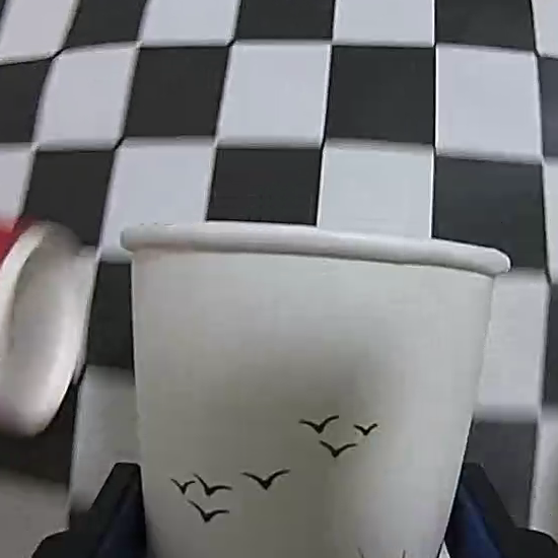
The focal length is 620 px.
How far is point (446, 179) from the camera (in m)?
0.204
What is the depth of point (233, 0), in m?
0.230
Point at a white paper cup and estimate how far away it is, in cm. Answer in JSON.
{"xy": [309, 371], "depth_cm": 8.3}
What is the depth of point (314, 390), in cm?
8.3
